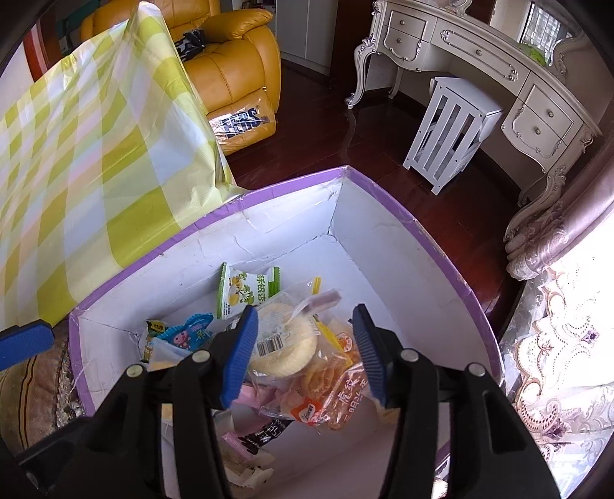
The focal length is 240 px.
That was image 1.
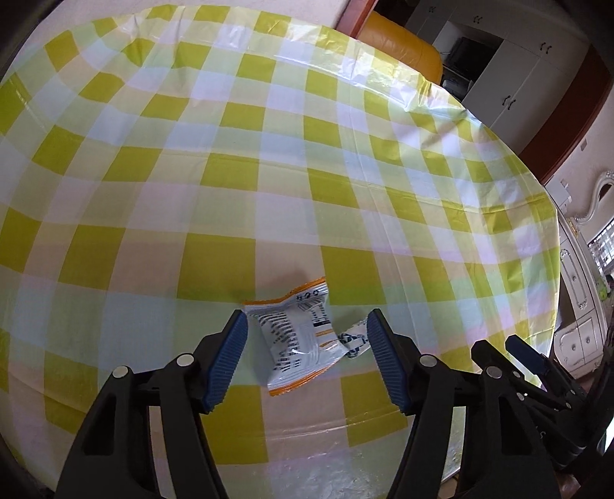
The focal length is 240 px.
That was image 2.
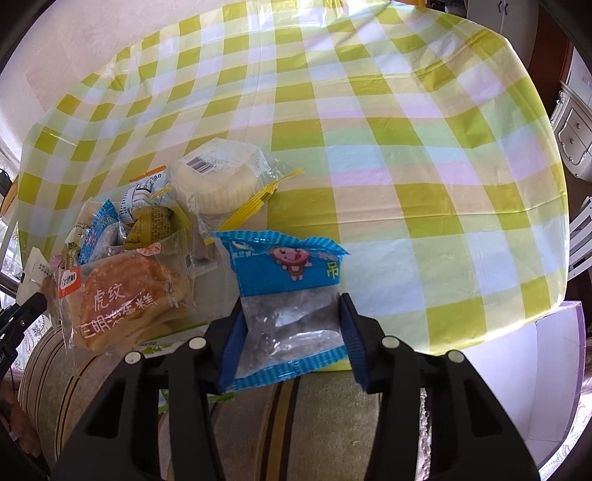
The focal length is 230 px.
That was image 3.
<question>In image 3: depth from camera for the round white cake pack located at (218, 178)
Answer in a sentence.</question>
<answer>The z-distance from the camera to the round white cake pack located at (218, 178) is 15.3 cm.</answer>
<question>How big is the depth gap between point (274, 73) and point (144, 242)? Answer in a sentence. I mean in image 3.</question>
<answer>The depth gap between point (144, 242) and the farther point (274, 73) is 16.0 cm.</answer>
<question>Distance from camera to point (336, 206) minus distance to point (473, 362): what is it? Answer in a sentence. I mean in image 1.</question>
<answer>From the viewpoint, point (336, 206) is farther than point (473, 362) by approximately 9.4 cm.</answer>
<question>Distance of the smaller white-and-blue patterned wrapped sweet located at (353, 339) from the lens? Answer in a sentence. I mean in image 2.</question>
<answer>The smaller white-and-blue patterned wrapped sweet located at (353, 339) lies at roughly 15.6 cm from the camera.</answer>
